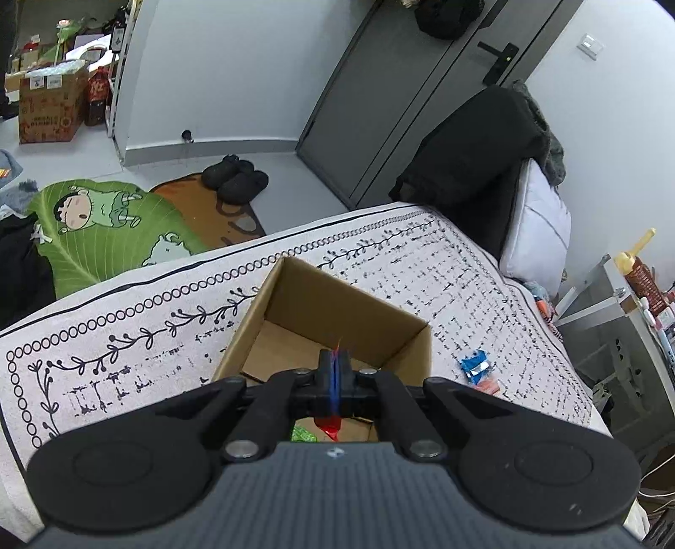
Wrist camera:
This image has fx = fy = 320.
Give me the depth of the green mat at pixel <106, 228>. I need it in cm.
77.0

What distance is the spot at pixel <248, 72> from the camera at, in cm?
102.8

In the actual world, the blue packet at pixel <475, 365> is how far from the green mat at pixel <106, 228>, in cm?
101.3

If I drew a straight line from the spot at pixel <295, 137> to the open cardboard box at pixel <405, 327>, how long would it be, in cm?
149.5

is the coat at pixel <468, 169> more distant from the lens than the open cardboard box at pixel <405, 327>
Yes

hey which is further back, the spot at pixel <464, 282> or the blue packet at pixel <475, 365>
spot at pixel <464, 282>

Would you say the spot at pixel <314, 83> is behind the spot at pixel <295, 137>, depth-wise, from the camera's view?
No

